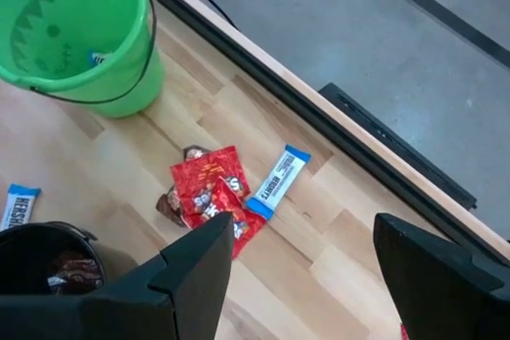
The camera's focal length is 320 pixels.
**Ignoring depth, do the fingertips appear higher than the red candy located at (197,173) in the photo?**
No.

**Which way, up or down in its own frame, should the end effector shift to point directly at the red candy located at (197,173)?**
Shift down.

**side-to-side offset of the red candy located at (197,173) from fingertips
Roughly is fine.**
Something like 11 cm left.

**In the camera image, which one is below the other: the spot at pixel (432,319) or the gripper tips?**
The spot at pixel (432,319) appears below the gripper tips in the camera image.

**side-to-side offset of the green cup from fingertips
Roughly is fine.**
Something like 29 cm left.

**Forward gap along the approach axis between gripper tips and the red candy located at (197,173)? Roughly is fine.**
Approximately 27 cm.

